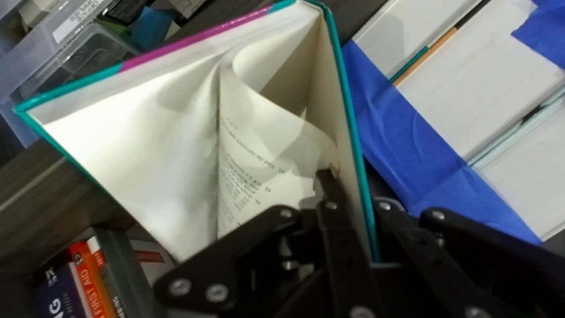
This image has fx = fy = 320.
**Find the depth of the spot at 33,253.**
Approximately 234 mm.

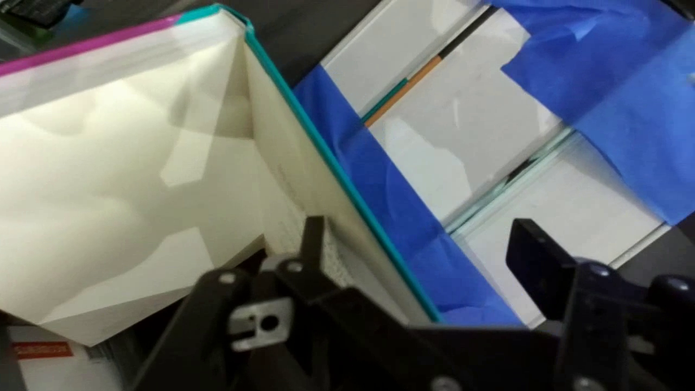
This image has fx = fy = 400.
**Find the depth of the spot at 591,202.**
Approximately 190 mm.

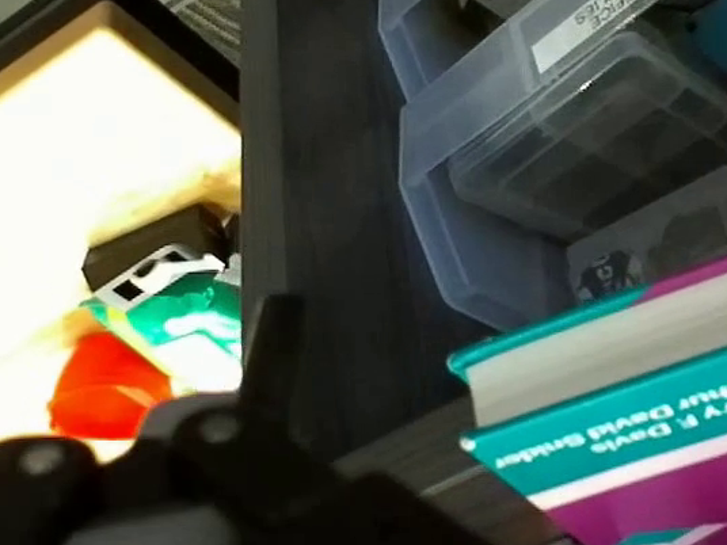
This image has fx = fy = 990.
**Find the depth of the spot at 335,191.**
Approximately 437 mm.

